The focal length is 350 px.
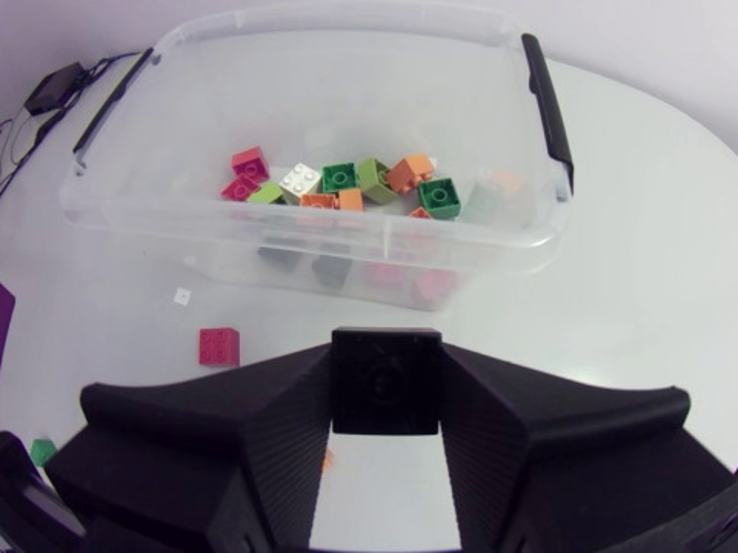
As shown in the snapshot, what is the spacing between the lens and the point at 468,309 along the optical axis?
28.5 cm

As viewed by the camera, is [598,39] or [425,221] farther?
[598,39]

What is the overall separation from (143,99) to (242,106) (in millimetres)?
103

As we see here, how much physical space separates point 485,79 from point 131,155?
26.6cm

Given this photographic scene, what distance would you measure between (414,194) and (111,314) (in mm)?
353

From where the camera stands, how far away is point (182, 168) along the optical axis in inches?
10.39

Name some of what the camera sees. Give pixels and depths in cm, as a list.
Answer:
- dark brick [386, 381]: 9.9 cm

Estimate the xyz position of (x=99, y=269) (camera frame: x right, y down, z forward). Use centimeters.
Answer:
(-33.1, -0.3, 33.5)

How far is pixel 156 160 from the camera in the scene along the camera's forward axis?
23.0cm

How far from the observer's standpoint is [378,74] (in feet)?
0.778

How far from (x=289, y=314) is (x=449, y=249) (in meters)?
0.206

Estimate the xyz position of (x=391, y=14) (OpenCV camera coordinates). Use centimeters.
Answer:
(1.3, -17.9, 19.0)

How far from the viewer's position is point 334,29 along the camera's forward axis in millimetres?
207

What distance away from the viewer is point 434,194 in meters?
0.300

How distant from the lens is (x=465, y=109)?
249mm

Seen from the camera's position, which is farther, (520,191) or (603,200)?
(603,200)

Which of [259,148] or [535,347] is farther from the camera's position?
[259,148]

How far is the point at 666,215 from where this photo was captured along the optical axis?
0.296 meters
